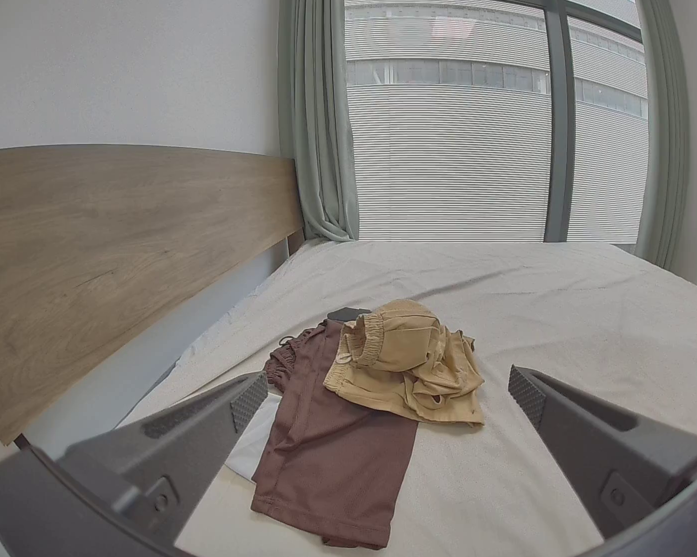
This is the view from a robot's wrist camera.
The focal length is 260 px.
1. I need the actual distance from the surface at (x=303, y=26) to the surface at (x=595, y=216), not the on-screen one. Answer in m.
~2.132 m.
2. Next, the distance between the surface at (x=578, y=77) and the surface at (x=304, y=366). Answer in m.
~2.052 m.
3. Which of the surface at (x=319, y=98) and the surface at (x=171, y=58) is the camera farther from?
The surface at (x=319, y=98).
4. From where this photo was taken, how far away is the surface at (x=578, y=77)? Answer in m.
~0.890 m.
5. Now find how far the surface at (x=319, y=98) is from the surface at (x=326, y=262). Answer in m.
~0.857 m.
